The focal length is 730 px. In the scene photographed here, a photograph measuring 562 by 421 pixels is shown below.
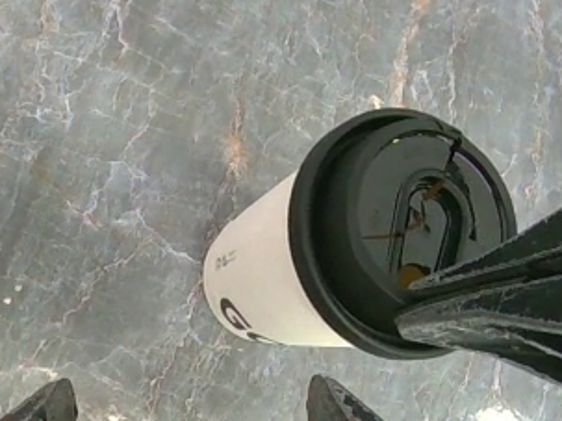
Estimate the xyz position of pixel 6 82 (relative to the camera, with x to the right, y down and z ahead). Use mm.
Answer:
(-122, -57, 322)

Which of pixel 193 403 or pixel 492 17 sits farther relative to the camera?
pixel 492 17

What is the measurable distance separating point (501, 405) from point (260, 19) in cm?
25.3

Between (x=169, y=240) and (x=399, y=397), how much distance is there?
151 millimetres

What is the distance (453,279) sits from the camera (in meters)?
0.217

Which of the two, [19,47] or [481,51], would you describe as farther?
[481,51]

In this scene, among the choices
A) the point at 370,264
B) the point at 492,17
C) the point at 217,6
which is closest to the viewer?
the point at 370,264

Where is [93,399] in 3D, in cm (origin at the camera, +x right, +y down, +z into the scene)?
(-8.2, 8.3, 30.8)

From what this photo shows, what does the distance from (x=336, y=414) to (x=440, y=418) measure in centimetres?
30.3

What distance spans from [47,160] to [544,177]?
0.309 metres

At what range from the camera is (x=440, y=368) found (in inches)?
16.00

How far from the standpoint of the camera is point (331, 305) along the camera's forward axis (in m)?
0.242

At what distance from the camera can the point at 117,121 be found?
345 millimetres

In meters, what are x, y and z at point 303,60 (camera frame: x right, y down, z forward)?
(0.011, -0.079, 0.406)

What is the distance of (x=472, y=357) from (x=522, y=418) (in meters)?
0.051

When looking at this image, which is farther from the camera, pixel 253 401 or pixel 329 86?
pixel 329 86

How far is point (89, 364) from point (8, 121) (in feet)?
0.373

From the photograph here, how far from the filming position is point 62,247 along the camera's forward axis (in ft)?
1.041

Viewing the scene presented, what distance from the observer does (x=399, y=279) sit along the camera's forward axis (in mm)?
245

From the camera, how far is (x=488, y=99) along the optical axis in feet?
1.537

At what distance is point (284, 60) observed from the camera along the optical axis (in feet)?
1.312

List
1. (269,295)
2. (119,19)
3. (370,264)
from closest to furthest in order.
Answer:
1. (370,264)
2. (269,295)
3. (119,19)

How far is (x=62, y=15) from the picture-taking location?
1.126 ft
